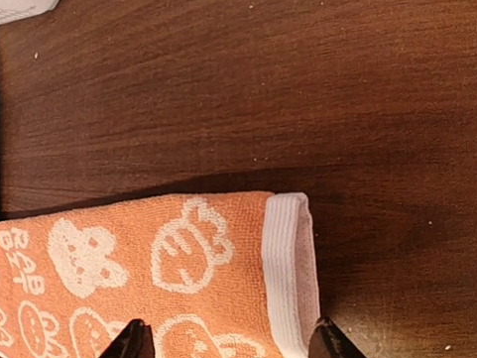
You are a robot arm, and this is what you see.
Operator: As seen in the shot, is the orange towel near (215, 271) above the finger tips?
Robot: yes
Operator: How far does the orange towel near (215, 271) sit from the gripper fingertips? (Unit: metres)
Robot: 0.041
